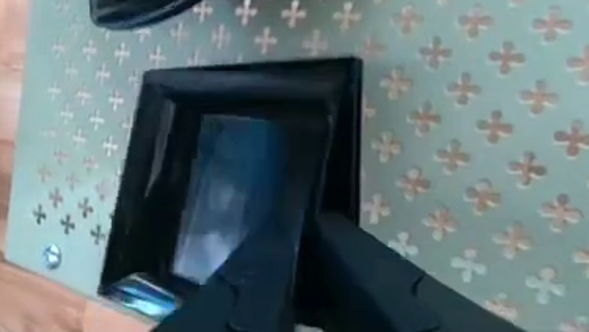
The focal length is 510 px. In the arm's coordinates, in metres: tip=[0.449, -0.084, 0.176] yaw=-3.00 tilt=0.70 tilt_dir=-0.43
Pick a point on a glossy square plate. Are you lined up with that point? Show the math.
Glossy square plate: at (236, 178)
Going straight down, the gripper lands at: (364, 212)
Error right in the image ≈ -0.026 m
Error up in the image ≈ 0.009 m
Image right, in the arm's axes = (cos(yaw), sin(yaw)) = (cos(-3.00), sin(-3.00)) = (-0.990, -0.141)
Image up, in the arm's axes = (-sin(yaw), cos(yaw)) = (0.141, -0.990)
Move = error right × image right + error up × image up = -0.026 × (-0.990, -0.141) + 0.009 × (0.141, -0.990) = (0.027, -0.005) m
Goal = tip + move = (0.449, -0.084) + (0.027, -0.005) = (0.476, -0.089) m
Length of the move = √(0.027² + (-0.005)²) = 0.027 m
Lined up (within 0.02 m)? 0.027 ≥ 0.02, so no
